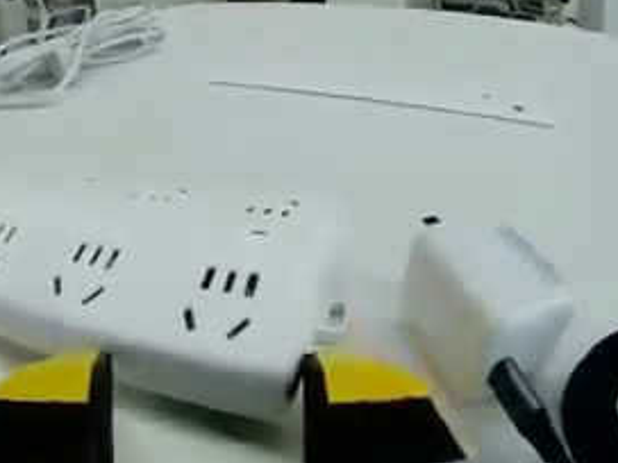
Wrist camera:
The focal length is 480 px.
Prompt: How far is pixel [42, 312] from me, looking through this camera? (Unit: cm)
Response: 13 centimeters

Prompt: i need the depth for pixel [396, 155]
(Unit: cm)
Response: 28 centimeters

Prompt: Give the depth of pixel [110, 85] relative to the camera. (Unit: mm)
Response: 413 millimeters

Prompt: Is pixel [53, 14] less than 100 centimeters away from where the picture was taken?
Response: No

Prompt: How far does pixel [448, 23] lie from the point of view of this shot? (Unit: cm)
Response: 70 centimeters

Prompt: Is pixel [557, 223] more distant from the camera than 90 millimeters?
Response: Yes

